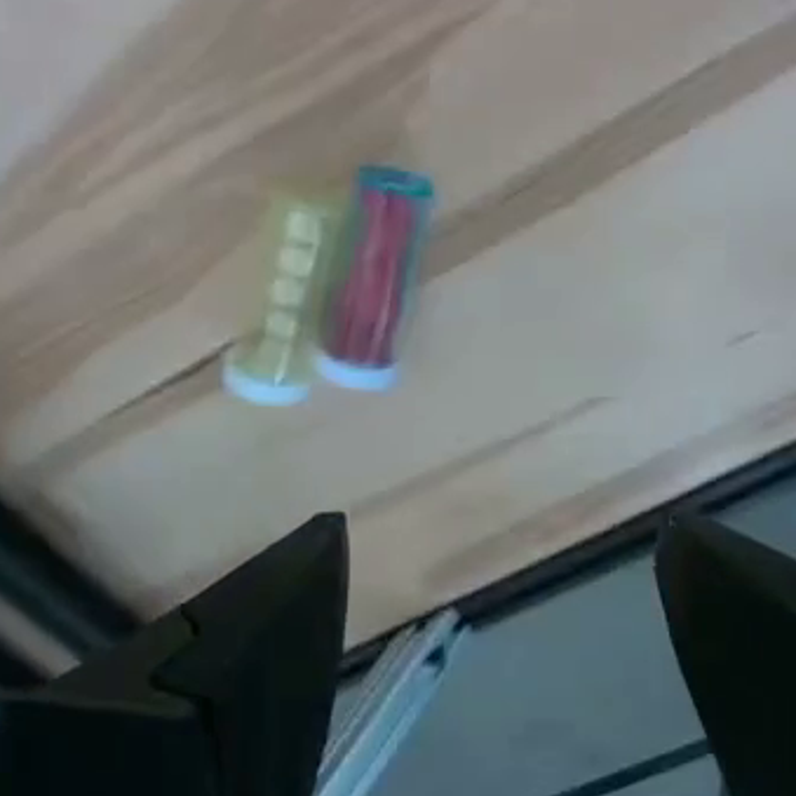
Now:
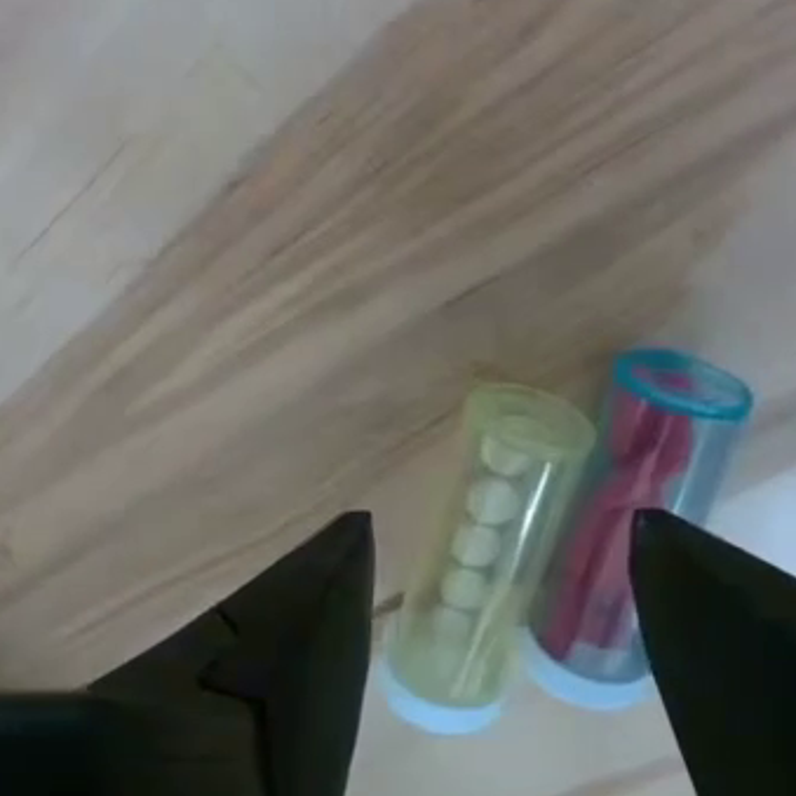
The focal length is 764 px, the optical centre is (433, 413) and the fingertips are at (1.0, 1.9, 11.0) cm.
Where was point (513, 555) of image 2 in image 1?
[308, 296]
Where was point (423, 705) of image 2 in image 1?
[260, 387]
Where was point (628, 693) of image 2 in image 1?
[383, 377]
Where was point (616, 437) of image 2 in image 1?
[365, 214]
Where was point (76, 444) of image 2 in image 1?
[32, 217]
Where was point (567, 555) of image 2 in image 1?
[340, 294]
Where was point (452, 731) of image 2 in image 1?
[280, 403]
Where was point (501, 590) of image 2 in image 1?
[301, 318]
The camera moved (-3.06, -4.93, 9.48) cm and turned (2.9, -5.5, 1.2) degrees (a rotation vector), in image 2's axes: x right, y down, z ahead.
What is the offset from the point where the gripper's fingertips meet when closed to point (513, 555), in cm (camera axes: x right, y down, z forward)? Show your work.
Same point in image 1: (308, 296)
Lens distortion: small
With the camera's turn undone = (308, 296) rotated by (-2.9, 5.5, -1.2) degrees = (381, 338)
Parallax in y = 338 - 555 = -217 px
Pixels from centre = 338 - 413 = -75 px
Depth = (focal length × move down - pixels from centre × move ahead) / parallax = (764 × (-4.93) - (-75) × 9.48) / (-217) = (-3766.52 - (-711)) / (-217) = -3055.52 / (-217) = 14.1 cm
Right of the camera = (x - centre x) × depth / focal length = (513 - 433) × 14.1 / 764 = 1.5 cm
Down from the camera = (y - centre y) × depth / focal length = (555 - 413) × 14.1 / 764 = 2.6 cm
Offset = (right, down, depth) - fingertips = (1.5, 2.6, 14.1) - (1.0, 1.9, 11.0) = (0.5, 0.7, 3.1) cm
Between the fingers? no
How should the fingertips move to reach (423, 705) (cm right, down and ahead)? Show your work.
Same point in image 1: (260, 387)
Lens distortion: small
With the camera's turn undone = (260, 387) rotated by (-2.9, 5.5, -1.2) degrees = (336, 429)
Parallax in y = 429 - 705 = -276 px
Pixels from centre = 429 - 413 = 16 px
Depth = (focal length × move down - pixels from centre × move ahead) / parallax = (764 × (-4.93) - 16 × 9.48) / (-276) = (-3766.52 - 151.68) / (-276) = -3918.2 / (-276) = 14.2 cm
Right of the camera = (x - centre x) × depth / focal length = (423 - 433) × 14.2 / 764 = -0.2 cm
Down from the camera = (y - centre y) × depth / focal length = (705 - 413) × 14.2 / 764 = 5.4 cm
Offset = (right, down, depth) - fingertips = (-0.2, 5.4, 14.2) - (1.0, 1.9, 11.0) = (-1.2, 3.5, 3.2) cm
Between the fingers? no
